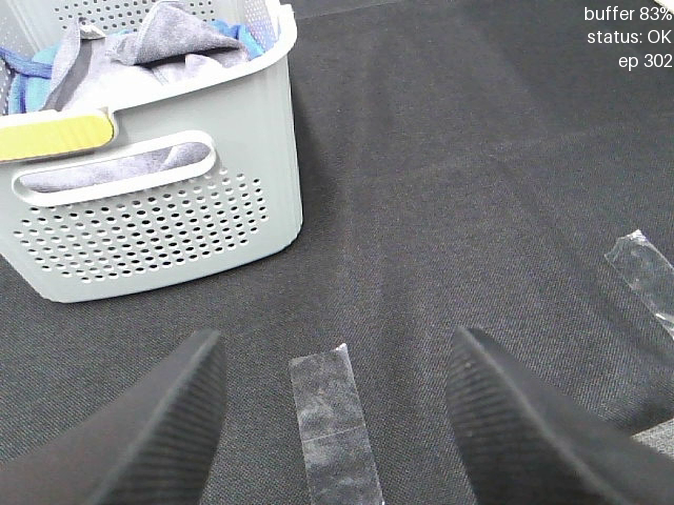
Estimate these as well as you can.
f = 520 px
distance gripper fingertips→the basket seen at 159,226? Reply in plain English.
I estimate 11.1 in.
